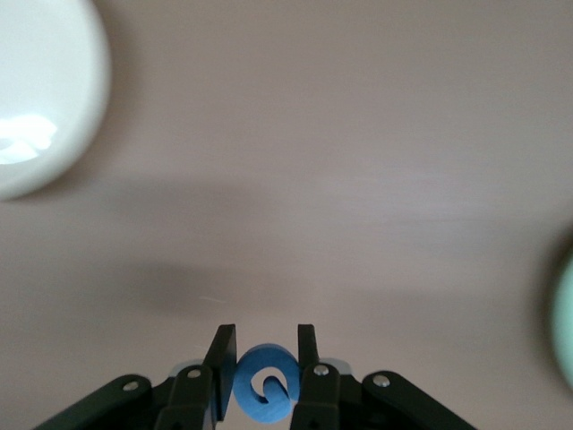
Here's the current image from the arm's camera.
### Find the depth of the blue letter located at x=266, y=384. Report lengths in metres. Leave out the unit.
0.156

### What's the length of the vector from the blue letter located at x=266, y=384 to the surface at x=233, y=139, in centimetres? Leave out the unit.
19.3

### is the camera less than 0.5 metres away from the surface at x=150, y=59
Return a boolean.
True

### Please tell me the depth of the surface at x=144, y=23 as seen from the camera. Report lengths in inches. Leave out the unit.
10.9

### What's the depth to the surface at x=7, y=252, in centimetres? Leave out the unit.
28.1

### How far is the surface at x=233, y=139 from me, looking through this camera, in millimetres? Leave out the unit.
285

